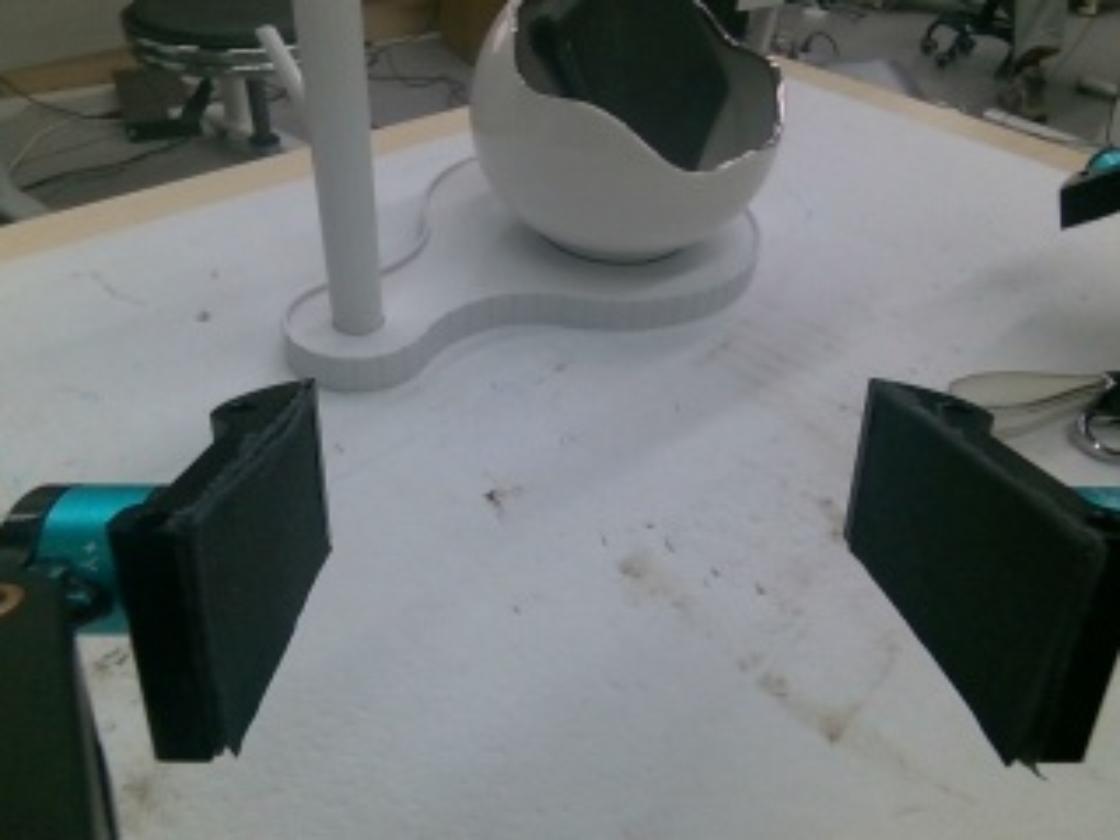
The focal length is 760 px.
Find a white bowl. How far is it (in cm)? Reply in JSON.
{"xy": [628, 194], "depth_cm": 29.3}
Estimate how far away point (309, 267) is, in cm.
35.1
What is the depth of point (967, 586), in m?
0.083
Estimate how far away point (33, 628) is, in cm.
6.1
